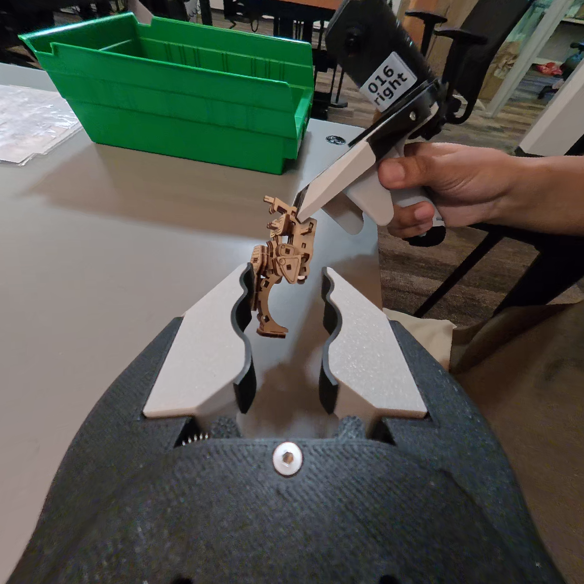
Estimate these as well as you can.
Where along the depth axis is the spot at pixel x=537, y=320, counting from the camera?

238 mm

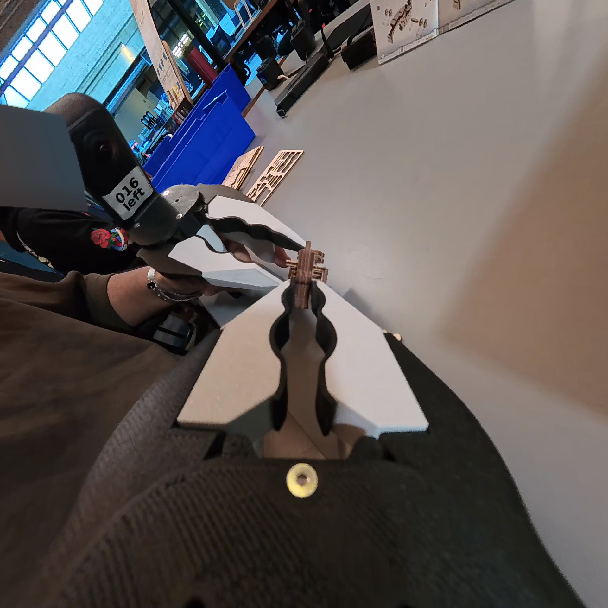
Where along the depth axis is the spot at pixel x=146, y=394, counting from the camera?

71 mm

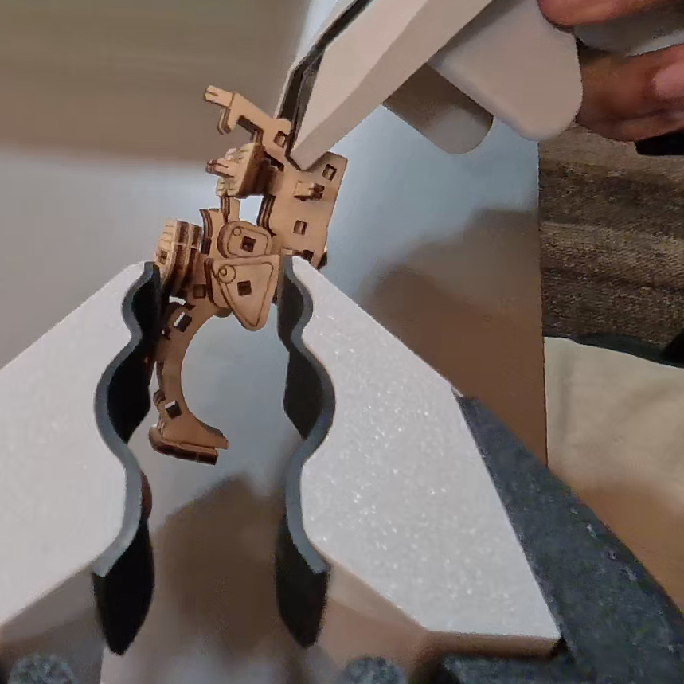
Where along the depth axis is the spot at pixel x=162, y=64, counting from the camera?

274 mm

